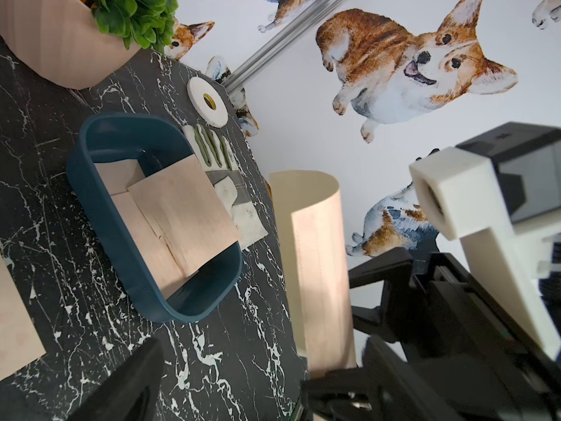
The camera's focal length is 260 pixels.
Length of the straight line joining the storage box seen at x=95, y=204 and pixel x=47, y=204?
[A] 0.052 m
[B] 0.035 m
A
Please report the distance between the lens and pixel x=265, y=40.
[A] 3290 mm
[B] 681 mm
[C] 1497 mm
B
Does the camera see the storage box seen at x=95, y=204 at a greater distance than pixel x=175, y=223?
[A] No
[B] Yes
A
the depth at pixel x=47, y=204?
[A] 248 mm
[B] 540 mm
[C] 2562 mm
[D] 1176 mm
A
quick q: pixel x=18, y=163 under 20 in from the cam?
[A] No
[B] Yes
B
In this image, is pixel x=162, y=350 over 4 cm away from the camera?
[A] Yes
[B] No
A
